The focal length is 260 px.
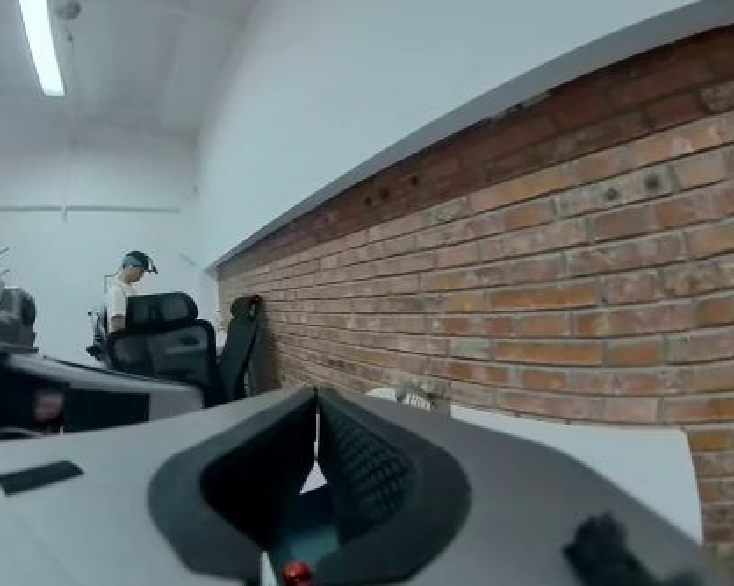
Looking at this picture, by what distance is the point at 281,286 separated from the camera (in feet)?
4.644

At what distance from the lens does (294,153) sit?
0.924 m

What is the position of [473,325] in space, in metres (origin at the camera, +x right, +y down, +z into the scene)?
(0.267, 0.083, 0.665)

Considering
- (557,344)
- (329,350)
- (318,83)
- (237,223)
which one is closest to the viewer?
(557,344)

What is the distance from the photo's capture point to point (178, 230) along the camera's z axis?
242.0cm

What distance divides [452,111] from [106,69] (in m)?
2.995

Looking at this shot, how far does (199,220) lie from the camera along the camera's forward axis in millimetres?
2485

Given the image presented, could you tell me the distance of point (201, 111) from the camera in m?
2.124

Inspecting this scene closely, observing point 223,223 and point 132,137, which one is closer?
point 223,223

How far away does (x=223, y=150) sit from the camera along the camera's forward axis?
1.658 meters

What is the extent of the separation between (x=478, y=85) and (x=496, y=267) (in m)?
0.395

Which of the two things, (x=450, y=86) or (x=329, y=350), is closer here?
(x=450, y=86)

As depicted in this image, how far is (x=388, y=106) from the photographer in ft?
1.912

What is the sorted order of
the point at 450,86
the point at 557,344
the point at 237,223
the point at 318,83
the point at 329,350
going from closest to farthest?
the point at 450,86, the point at 557,344, the point at 318,83, the point at 329,350, the point at 237,223

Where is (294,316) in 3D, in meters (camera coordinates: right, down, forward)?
(-0.375, 0.129, 1.348)

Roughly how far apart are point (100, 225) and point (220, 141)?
1668mm

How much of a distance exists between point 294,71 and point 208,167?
1773 millimetres

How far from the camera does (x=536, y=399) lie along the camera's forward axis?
22.08 inches

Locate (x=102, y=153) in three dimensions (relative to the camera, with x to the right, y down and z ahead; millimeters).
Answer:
(-2865, -1493, 1776)

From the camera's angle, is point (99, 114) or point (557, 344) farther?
point (99, 114)

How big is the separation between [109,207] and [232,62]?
199.5 centimetres

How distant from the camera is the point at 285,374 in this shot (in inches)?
58.51

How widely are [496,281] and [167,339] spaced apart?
130.3 centimetres
